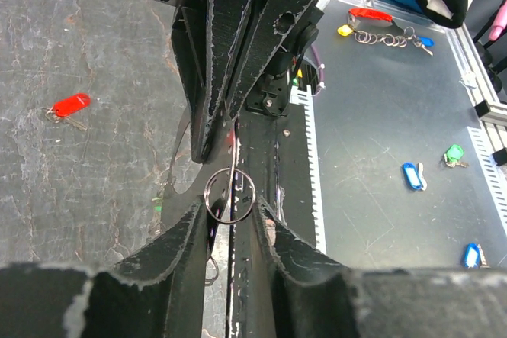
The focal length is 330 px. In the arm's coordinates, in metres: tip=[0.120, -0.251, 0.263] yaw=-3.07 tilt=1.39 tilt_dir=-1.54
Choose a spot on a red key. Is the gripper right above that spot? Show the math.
Red key: at (78, 101)
Where the gripper would land: (176, 284)
Gap right in the picture ≈ -0.148 m
Gap up in the picture ≈ 0.221 m
Picture right, in the arm's axes = (cos(yaw), sin(yaw)) = (cos(-3.07), sin(-3.07)) = (-0.997, -0.072)
Picture up, in the arm's axes = (-sin(yaw), cos(yaw)) = (0.072, -0.997)
Move = gap right × picture right + gap up × picture up = -0.148 × (-0.997, -0.072) + 0.221 × (0.072, -0.997) = (0.163, -0.210) m
New position = tip + move = (0.120, -0.251) + (0.163, -0.210) = (0.283, -0.461) m
Length of the move = √(0.163² + (-0.210)²) = 0.266 m
Lined up (within 0.02 m)? 0.266 ≥ 0.02, so no
